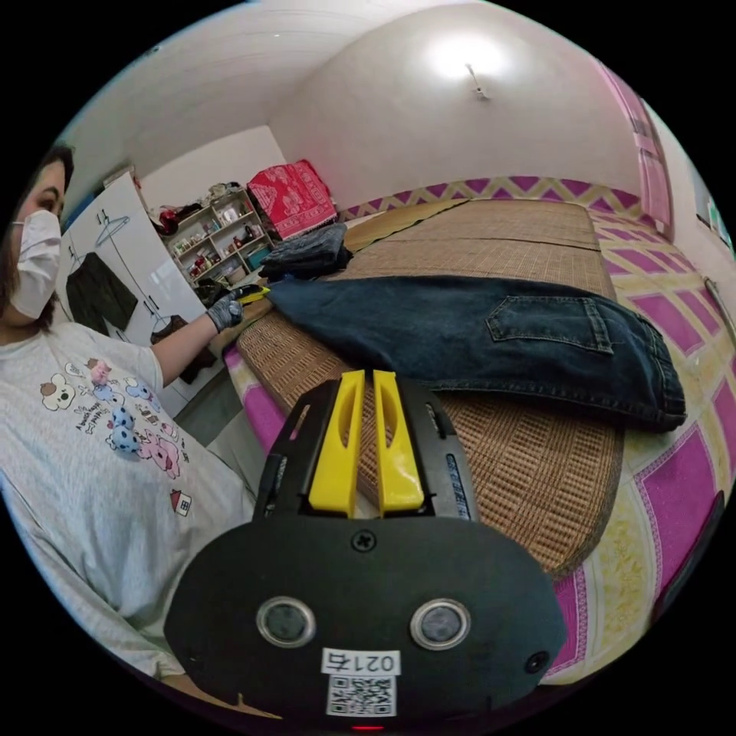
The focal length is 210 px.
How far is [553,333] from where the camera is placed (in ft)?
0.86

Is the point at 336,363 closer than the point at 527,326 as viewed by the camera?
No

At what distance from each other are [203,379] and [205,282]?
1451 millimetres

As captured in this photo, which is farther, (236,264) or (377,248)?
(236,264)

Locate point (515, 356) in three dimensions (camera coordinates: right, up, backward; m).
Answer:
(0.202, 0.023, -0.262)

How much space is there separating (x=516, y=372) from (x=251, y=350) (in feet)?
2.24

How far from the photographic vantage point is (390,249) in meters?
0.88

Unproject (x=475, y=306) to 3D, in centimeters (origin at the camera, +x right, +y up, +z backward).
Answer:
(21.0, 13.3, -39.0)

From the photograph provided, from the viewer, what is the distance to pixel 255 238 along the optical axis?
8.466 feet

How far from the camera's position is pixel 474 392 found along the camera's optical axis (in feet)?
0.88

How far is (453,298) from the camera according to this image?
17.07 inches

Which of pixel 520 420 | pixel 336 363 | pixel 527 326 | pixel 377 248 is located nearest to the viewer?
pixel 520 420

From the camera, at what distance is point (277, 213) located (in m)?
2.39

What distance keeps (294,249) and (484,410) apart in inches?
39.98

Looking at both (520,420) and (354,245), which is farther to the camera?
(354,245)

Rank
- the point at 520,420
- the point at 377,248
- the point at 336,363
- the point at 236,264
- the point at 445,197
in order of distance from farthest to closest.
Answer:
the point at 236,264 > the point at 445,197 > the point at 377,248 > the point at 336,363 > the point at 520,420

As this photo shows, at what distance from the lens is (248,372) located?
0.57 m

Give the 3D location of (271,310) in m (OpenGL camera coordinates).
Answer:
(-0.412, 0.262, -0.824)

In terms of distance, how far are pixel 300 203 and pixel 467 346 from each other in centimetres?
345.2

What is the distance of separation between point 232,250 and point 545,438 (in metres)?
3.66

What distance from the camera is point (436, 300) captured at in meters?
0.45

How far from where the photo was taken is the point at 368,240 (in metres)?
1.14

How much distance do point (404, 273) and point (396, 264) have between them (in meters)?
0.11
